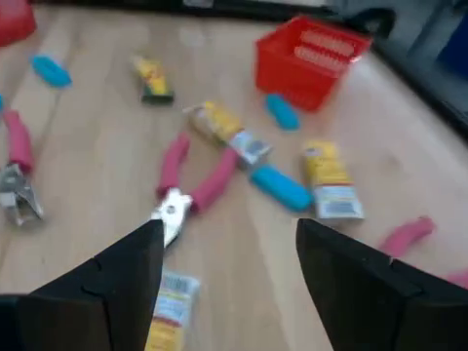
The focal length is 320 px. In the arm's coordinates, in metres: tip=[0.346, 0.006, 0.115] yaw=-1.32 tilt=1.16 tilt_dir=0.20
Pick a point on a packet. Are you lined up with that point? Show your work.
Packet: pixel (169, 312)
Going straight down, the gripper lands at: (196, 347)
Gap right in the picture ≈ -0.019 m
Gap up in the picture ≈ 0.015 m
Picture right, in the arm's axes = (cos(yaw), sin(yaw)) = (cos(-1.32), sin(-1.32)) = (0.248, -0.969)
Picture up, in the arm's axes = (-sin(yaw), cos(yaw)) = (0.969, 0.248)
Move = gap right × picture right + gap up × picture up = -0.019 × (0.248, -0.969) + 0.015 × (0.969, 0.248) = (0.010, 0.022) m
Target = tip + move = (0.346, 0.006) + (0.010, 0.022) = (0.356, 0.028) m
Distance to move = √(0.010² + 0.022²) = 0.024 m
Lined up (within 0.02 m)? 0.024 ≥ 0.02, so no
